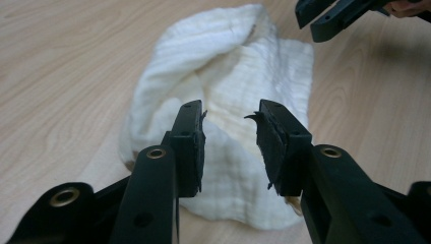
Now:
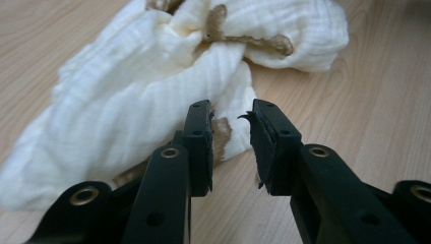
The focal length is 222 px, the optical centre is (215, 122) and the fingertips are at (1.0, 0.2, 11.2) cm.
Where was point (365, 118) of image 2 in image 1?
[359, 137]
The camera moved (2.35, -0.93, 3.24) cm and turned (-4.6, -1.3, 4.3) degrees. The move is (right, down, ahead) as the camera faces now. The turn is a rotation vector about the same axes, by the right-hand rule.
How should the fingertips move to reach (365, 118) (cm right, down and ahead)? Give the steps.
In image 1: (359, 137)
Lens distortion: small
Corrected for the turn = (359, 137) rotated by (4.6, 1.3, -4.3) degrees = (366, 108)
Shift in y = 108 - 118 = -10 px
Pixels from centre = 108 - 122 = -14 px
Depth = (focal length * move down - pixels from centre * move ahead) / shift = (222 * (-0.93) - (-14) * 3.24) / (-10) = (-206.46 - (-45.36)) / (-10) = -161.1 / (-10) = 16.1 cm
Right of the camera = (x - centre x) * depth / focal length = (365 - 215) * 16.1 / 222 = 10.9 cm
Down from the camera = (y - centre y) * depth / focal length = (118 - 122) * 16.1 / 222 = -0.3 cm
From the fingertips = (right, down, depth) - fingertips = (10.9, -0.3, 16.1) - (1.0, 0.2, 11.2) = (9.9, -0.5, 4.9) cm
Between the fingers? no
